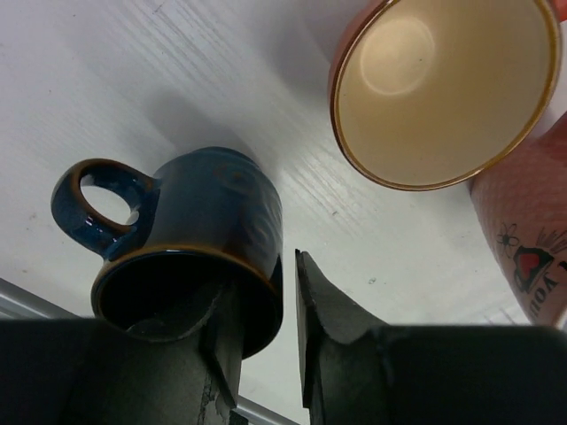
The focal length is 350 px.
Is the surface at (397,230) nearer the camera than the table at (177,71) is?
No
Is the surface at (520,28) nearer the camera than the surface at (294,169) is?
Yes
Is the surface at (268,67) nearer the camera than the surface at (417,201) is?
Yes
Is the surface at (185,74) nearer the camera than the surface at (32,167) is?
Yes
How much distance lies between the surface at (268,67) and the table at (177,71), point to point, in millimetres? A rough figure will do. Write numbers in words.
Thirty-eight millimetres
